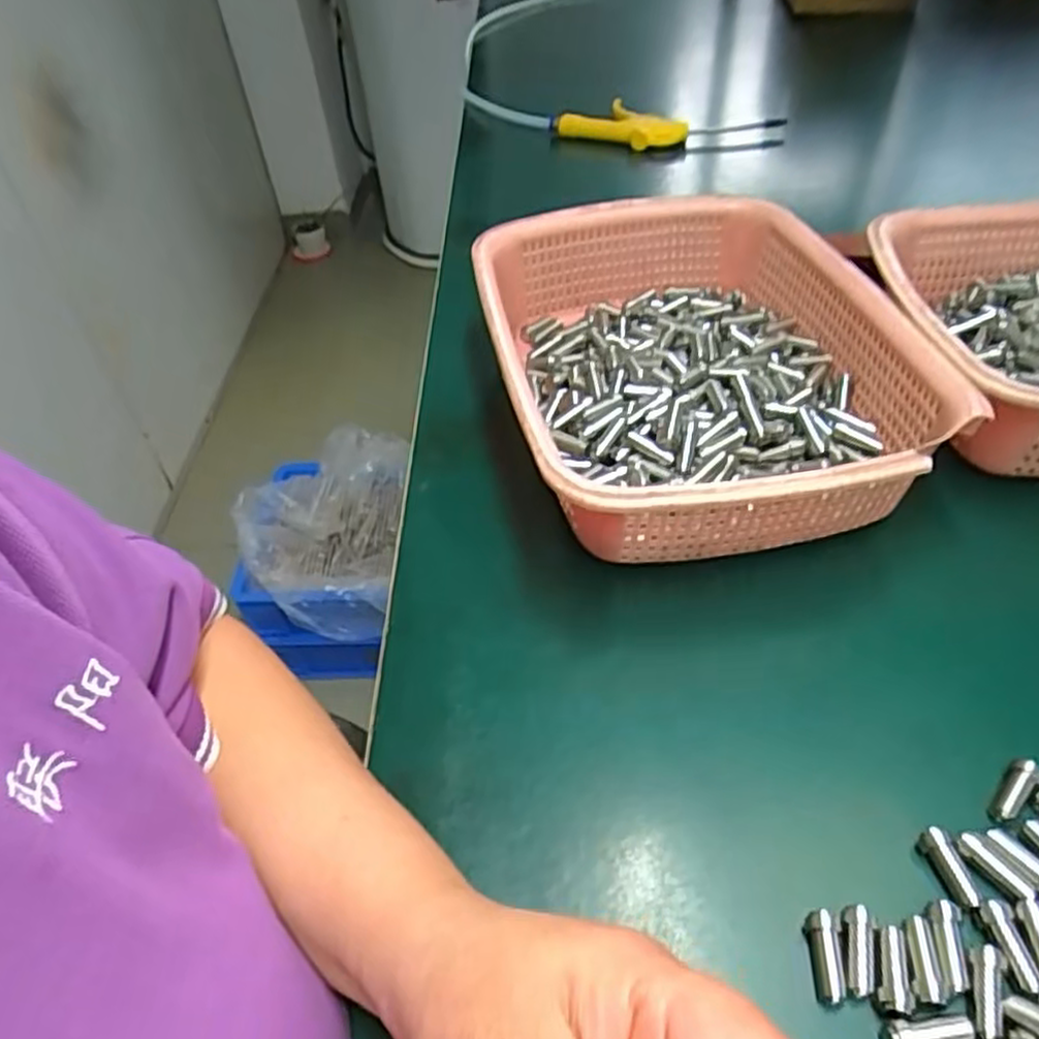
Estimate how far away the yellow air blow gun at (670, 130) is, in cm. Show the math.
Edge pixels: (553, 130), (786, 120)
Physical size ≈ 24.0 cm
Size in the image = √((786 − 553)² + (130 − 120)²) = 233 px
Focal length ≈ 770 px
Depth = focal length × physical size / size in the image = 770 × 24.0 / 233 = 79.3 cm
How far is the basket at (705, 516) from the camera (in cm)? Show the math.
Edge pixels: (506, 390), (982, 394)
Physical size ≈ 27.7 cm
Size in the image = √((982 − 506)² + (394 − 390)²) = 476 px
Depth = focal length × physical size / size in the image = 770 × 27.7 / 476 = 44.8 cm
